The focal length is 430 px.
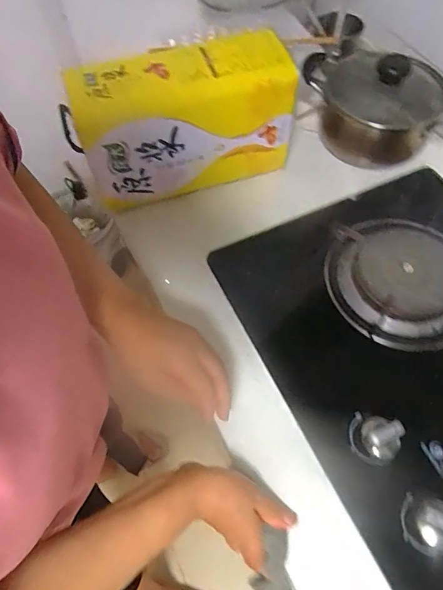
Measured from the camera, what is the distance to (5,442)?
23.9cm

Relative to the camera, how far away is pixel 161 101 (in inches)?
20.41

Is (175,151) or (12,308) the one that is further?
(175,151)

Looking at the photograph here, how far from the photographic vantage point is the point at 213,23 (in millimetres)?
719

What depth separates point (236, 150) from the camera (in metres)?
0.617

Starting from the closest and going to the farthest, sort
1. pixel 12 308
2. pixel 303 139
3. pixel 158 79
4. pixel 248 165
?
pixel 12 308
pixel 158 79
pixel 248 165
pixel 303 139

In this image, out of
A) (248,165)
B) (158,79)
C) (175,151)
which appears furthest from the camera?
(248,165)

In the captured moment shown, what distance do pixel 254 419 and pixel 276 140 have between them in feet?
1.290

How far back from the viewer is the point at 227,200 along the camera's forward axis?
66.0 centimetres

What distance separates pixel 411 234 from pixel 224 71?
330 millimetres

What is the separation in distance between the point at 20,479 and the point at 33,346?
0.080 m

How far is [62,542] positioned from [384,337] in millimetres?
411

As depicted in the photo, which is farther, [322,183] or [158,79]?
[322,183]

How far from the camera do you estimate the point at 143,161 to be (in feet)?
1.891

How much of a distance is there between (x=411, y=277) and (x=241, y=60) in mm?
350

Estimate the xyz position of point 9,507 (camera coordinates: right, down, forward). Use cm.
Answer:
(-12.0, 12.0, 24.1)

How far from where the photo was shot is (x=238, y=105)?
0.558 meters

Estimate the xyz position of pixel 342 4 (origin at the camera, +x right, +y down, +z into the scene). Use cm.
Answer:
(21.5, -51.8, 76.1)

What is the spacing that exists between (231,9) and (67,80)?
1.197 feet

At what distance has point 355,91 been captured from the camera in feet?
2.232

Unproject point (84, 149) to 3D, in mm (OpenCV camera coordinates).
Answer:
(-173, -185, 543)

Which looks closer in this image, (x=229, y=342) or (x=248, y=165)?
(x=229, y=342)

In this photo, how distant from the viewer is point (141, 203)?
63.8 cm
